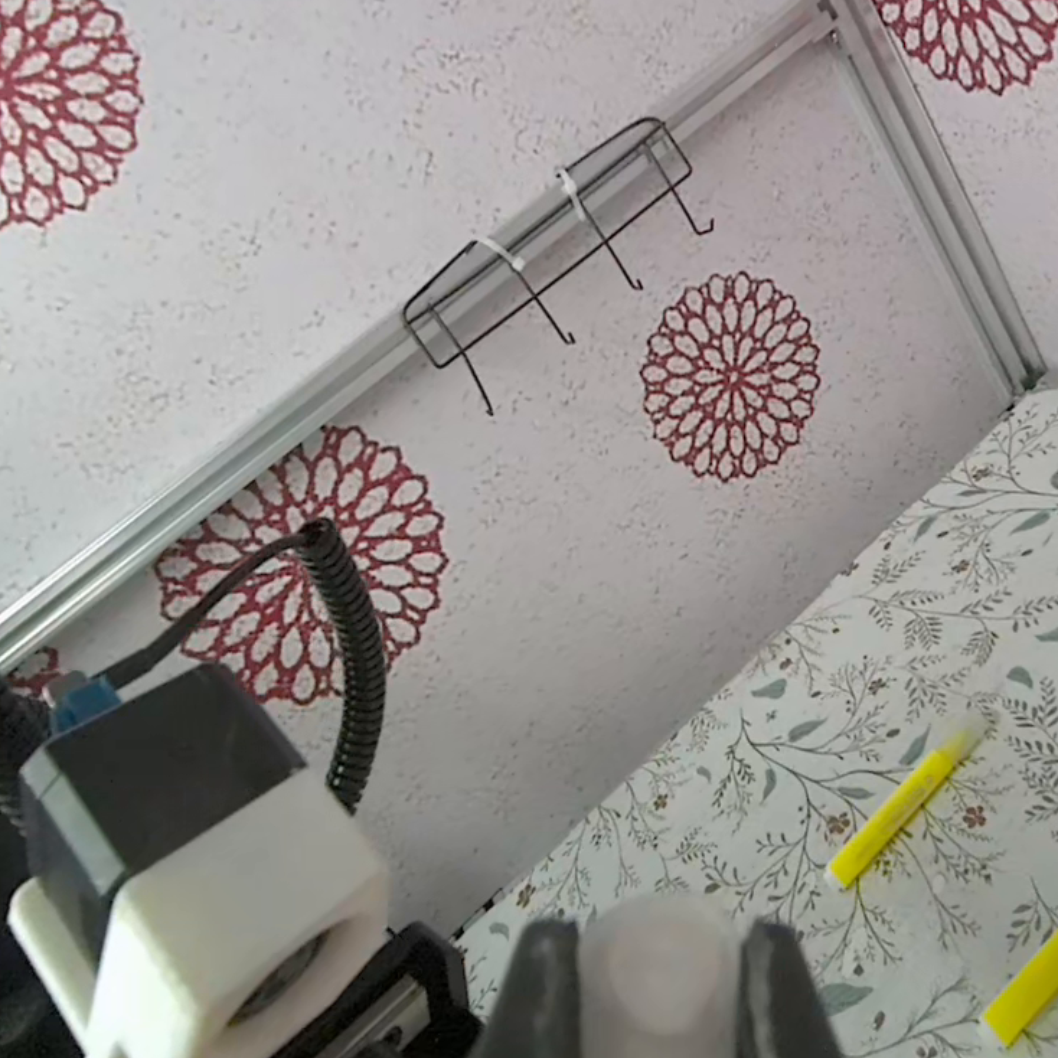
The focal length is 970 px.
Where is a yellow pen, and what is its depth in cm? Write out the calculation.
Position in the image: (924, 779)
Edge pixels: (836, 879), (974, 724)
Apparent size = sqrt((974 - 836)^2 + (879 - 724)^2) = 208 px
True size: about 12.2 cm
Distance from the camera = focal length * true size / apparent size = 970 * 12.2 / 208 = 56.9 cm
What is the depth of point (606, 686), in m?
0.840
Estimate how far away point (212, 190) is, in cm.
68.1
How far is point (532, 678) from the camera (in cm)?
81.5
